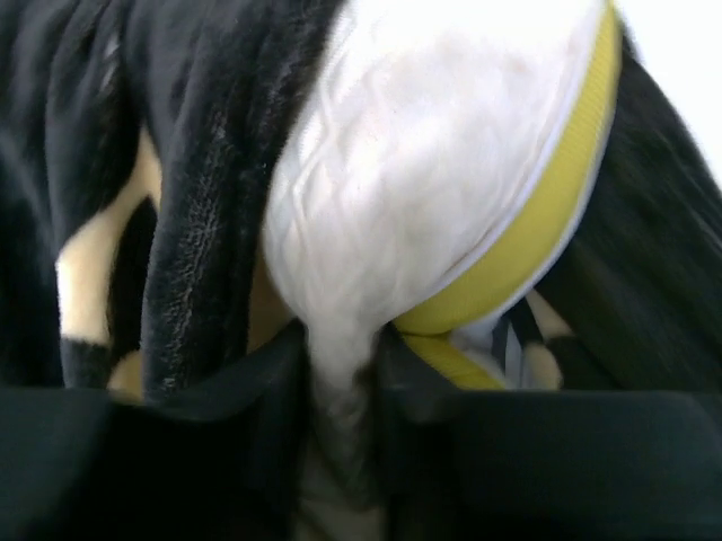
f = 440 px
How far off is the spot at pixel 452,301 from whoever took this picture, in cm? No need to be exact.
Around 12cm
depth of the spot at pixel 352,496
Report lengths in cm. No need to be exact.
Around 12cm
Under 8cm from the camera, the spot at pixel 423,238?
No
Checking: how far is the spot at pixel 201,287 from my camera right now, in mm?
Around 110mm
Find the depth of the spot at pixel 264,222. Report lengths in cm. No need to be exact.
Around 11cm
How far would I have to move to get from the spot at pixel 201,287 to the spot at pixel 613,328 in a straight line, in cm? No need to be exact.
Around 12cm
